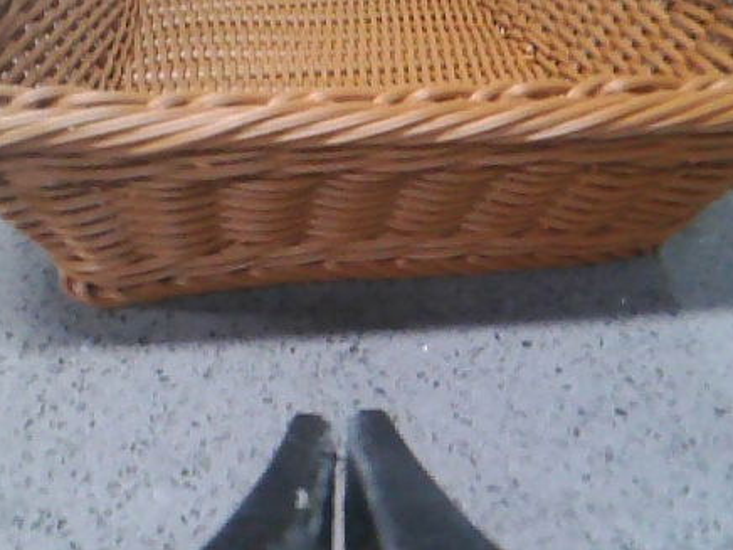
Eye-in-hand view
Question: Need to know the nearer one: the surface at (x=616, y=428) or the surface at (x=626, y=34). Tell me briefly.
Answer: The surface at (x=616, y=428).

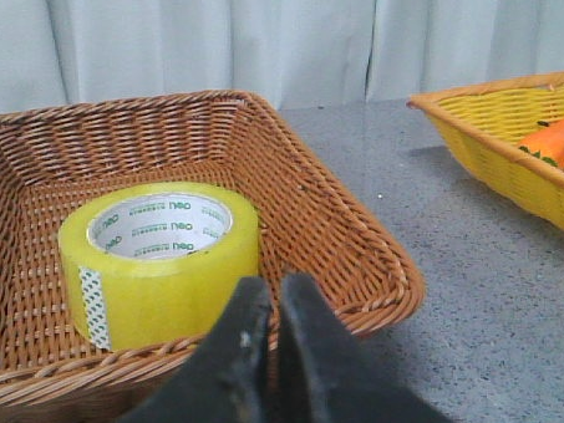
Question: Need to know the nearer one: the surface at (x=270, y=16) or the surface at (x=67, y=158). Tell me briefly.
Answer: The surface at (x=67, y=158).

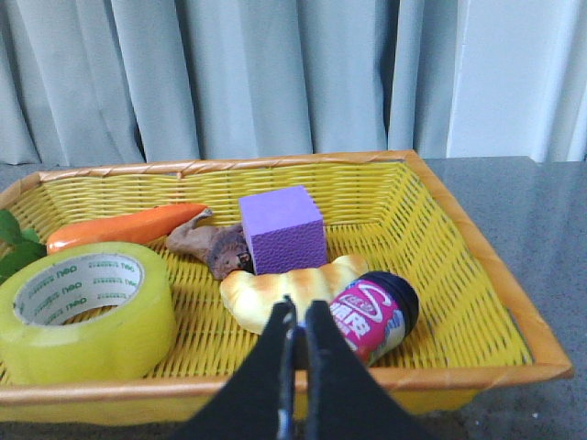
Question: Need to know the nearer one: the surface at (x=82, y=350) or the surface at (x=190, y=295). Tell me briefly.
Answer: The surface at (x=82, y=350).

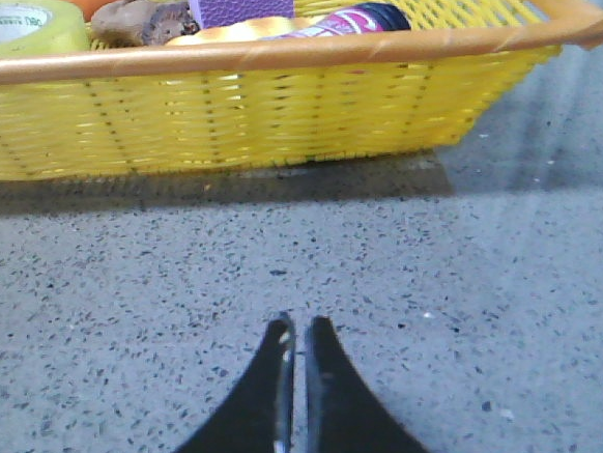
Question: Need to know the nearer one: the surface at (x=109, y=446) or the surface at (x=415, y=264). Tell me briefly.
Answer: The surface at (x=109, y=446).

